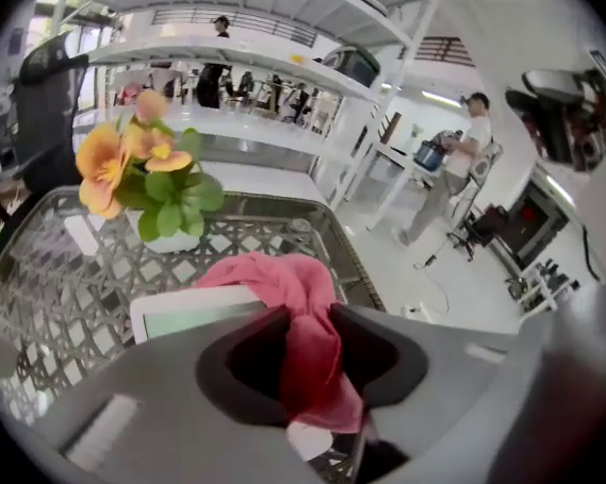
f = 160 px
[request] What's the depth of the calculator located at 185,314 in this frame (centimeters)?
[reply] 9.3
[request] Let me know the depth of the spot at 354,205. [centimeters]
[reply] 187.3
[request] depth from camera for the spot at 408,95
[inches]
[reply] 118.9
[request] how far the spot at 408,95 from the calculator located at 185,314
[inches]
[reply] 240.2
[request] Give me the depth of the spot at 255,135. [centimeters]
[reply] 69.9
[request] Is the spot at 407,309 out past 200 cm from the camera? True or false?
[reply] false
